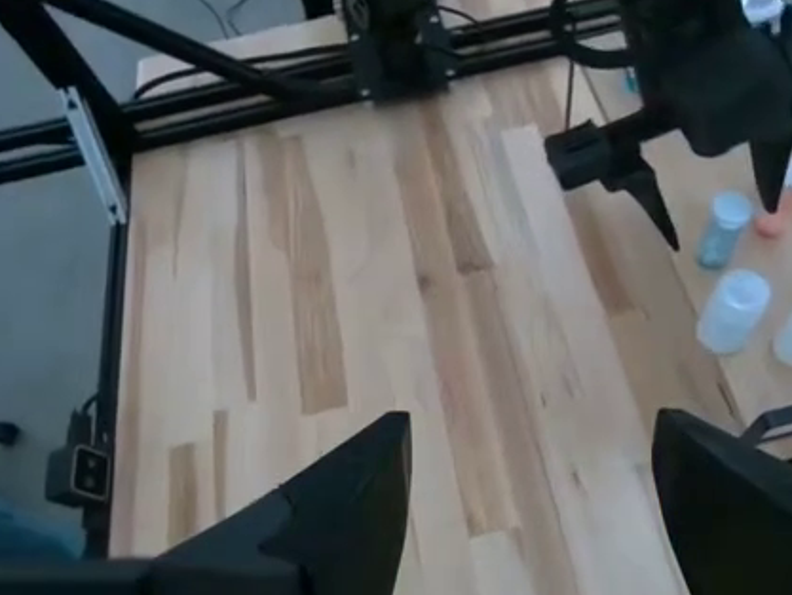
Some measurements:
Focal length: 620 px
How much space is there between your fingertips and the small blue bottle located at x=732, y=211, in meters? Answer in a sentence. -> Measured from the fingertips, the small blue bottle located at x=732, y=211 is 0.36 m away.
